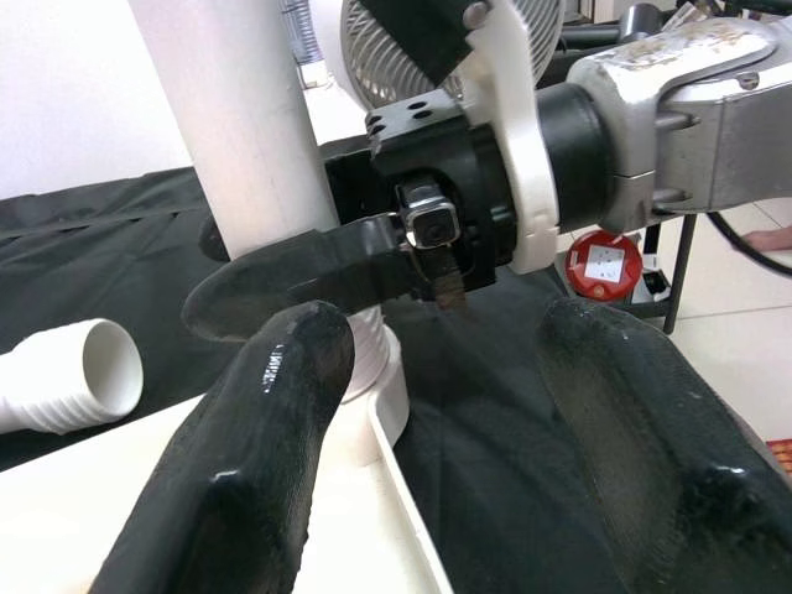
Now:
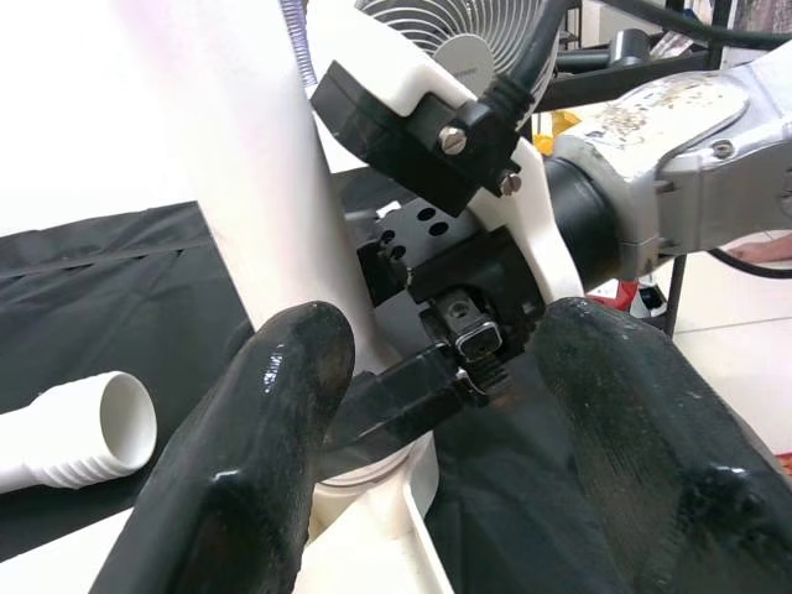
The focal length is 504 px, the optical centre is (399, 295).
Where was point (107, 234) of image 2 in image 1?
[104, 198]
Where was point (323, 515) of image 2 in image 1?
hidden
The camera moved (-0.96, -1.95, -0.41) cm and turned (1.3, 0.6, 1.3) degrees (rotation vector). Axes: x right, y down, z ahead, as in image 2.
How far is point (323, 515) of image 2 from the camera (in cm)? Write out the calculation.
Match in image 1: hidden, so can't triangulate
Depth ≈ 20.4 cm
